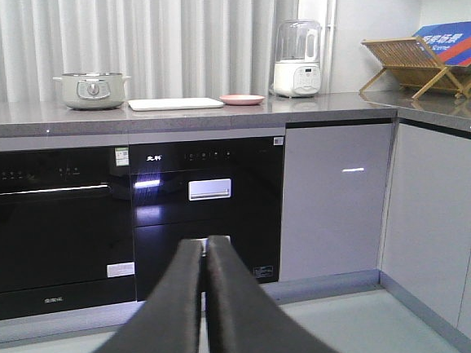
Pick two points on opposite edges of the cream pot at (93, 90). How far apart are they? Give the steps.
True size ≈ 23.7 cm
Edge pixels: (62, 90), (123, 90)
Size in the image = 123 − 62 = 61 px
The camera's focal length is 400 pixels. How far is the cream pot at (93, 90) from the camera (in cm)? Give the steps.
Distance = focal length × true size ÷ size in the image = 400 × 23.7 ÷ 61 = 155.4 cm
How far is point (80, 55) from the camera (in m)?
1.975
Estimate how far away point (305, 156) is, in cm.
155.5
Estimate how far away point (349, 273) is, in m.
1.766
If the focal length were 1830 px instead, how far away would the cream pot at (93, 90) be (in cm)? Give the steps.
Distance = focal length × true size ÷ size in the image = 1830 × 23.7 ÷ 61 = 711.0 cm
